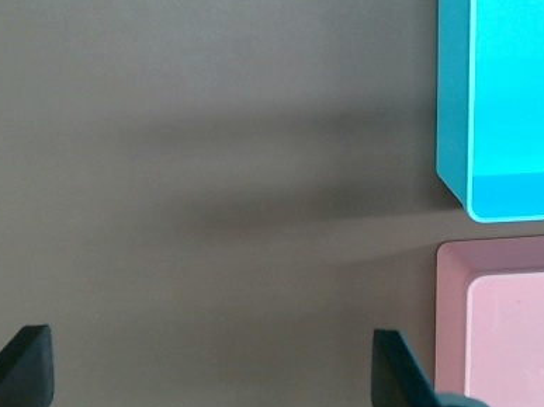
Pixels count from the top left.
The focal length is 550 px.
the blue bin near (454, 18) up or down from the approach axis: up
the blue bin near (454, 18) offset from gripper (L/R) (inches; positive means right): 7.2
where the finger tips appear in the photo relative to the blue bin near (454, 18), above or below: below
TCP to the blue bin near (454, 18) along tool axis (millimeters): 307
